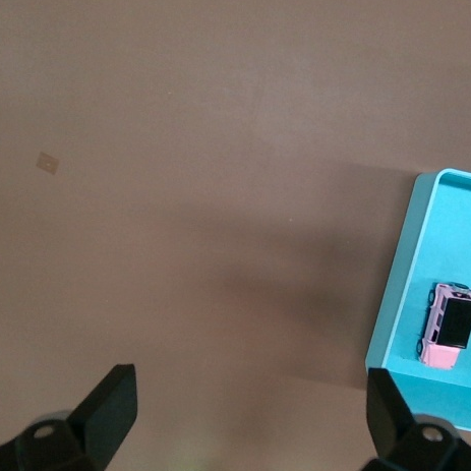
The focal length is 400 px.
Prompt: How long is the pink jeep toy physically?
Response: approximately 123 millimeters

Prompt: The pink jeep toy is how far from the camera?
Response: approximately 526 millimeters

